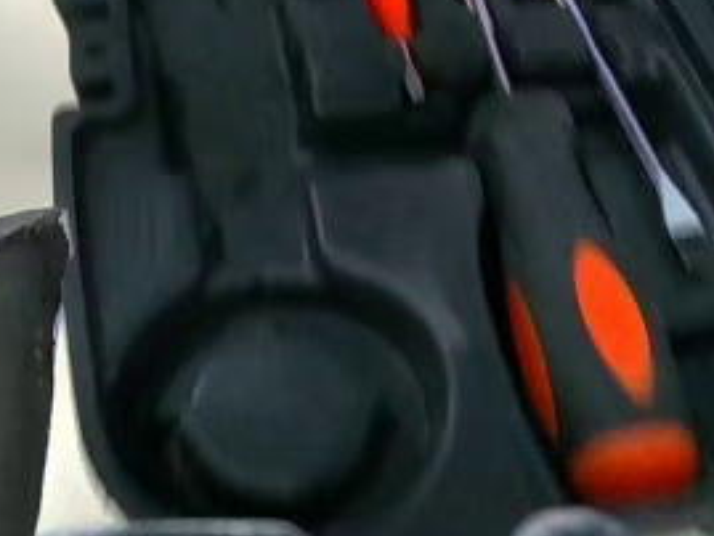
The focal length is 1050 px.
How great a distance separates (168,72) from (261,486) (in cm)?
10.8

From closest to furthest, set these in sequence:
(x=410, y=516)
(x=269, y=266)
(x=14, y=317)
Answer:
1. (x=14, y=317)
2. (x=410, y=516)
3. (x=269, y=266)

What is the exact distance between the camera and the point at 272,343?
18.6 centimetres

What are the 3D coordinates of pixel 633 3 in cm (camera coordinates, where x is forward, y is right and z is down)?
(24.1, 6.4, -6.1)

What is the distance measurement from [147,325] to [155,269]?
0.013 meters

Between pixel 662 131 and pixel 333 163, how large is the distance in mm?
70

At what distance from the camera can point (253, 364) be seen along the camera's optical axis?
0.183 metres

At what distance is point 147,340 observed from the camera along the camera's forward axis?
183 millimetres

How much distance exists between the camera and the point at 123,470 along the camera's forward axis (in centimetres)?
16.3

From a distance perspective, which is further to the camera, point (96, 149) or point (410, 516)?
point (96, 149)

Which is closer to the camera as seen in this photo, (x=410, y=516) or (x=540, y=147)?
(x=410, y=516)

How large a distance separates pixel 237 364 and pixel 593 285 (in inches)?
2.53

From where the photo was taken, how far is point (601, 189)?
0.214 m

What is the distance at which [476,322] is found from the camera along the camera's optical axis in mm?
184

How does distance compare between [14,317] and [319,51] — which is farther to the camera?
[319,51]

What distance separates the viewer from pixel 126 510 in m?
0.160

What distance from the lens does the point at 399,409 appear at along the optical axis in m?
0.179

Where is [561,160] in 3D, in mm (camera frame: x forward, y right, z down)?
(208, 40, -22)

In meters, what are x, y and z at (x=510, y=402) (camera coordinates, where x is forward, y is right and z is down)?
(0.175, 0.025, 0.022)

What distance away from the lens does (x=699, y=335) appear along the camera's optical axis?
19.4 cm

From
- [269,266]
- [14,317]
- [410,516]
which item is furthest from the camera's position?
[269,266]

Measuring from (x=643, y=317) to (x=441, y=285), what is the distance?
35 mm

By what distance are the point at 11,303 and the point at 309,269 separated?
0.113 meters
